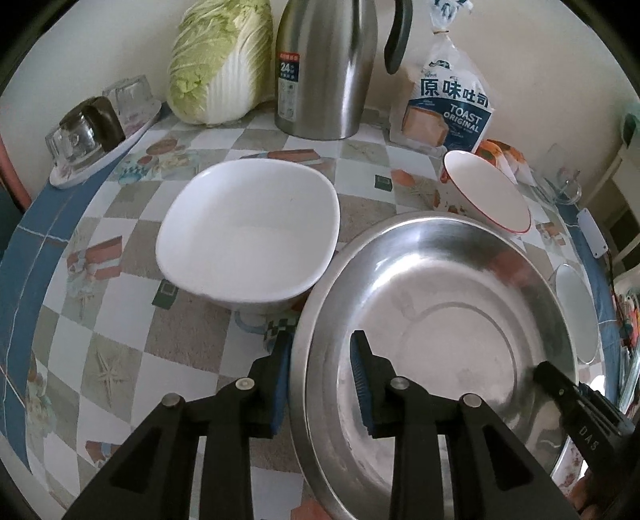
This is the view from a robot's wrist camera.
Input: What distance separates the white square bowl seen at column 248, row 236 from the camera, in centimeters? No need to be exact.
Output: 20 centimeters
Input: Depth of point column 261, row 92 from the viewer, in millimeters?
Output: 276 millimeters
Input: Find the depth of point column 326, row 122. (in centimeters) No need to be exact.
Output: 27 centimeters
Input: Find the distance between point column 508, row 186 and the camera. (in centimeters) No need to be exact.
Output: 21 centimeters
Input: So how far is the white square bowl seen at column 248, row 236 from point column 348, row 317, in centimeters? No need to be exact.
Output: 11 centimeters
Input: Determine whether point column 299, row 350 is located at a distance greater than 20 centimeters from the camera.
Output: no
